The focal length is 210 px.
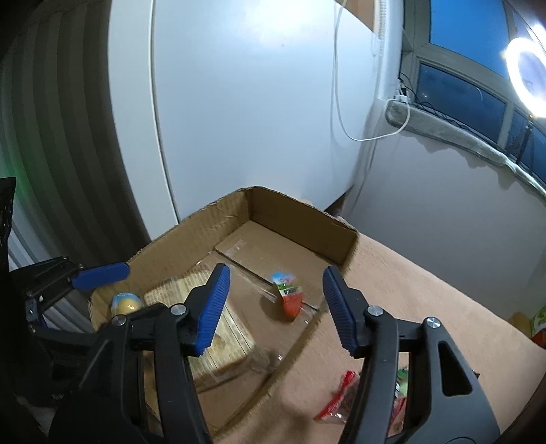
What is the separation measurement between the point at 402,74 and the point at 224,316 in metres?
1.080

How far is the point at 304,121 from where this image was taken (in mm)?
322

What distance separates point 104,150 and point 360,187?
735mm

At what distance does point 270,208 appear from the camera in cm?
28.6

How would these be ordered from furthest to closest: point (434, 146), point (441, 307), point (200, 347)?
point (434, 146)
point (441, 307)
point (200, 347)

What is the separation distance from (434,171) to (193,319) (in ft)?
2.260

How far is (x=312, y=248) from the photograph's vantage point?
272mm

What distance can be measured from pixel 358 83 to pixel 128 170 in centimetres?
50.2

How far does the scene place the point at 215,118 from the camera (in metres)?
0.198

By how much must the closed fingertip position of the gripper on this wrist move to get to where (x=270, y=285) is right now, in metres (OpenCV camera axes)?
(-0.005, 0.042, 0.102)

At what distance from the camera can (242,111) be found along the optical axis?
221 mm

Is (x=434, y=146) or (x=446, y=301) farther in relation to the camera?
(x=434, y=146)

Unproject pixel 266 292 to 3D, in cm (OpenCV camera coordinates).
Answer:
(-0.9, 8.5, 22.4)

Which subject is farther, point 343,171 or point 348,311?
point 343,171

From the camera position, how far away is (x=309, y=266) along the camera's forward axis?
255 mm

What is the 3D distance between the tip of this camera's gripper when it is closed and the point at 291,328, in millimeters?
100

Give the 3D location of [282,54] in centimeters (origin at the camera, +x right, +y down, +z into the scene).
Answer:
(1.1, -21.1, 21.5)

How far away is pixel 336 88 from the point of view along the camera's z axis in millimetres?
344

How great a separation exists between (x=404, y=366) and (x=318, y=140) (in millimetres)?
392

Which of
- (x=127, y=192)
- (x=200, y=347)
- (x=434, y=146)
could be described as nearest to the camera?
(x=200, y=347)

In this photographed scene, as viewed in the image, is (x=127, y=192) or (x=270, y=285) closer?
(x=127, y=192)

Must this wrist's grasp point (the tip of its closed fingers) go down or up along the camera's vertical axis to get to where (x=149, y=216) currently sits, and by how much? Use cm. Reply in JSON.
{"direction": "up", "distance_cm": 3.6}

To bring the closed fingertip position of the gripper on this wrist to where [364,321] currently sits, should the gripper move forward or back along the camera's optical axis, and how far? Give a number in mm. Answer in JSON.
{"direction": "back", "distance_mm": 59}

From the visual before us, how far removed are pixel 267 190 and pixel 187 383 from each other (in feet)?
0.820

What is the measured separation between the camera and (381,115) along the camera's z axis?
0.526 meters

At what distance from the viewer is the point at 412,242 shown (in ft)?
2.070

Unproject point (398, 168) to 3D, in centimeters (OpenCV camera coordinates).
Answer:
(39.5, -15.2, 57.7)
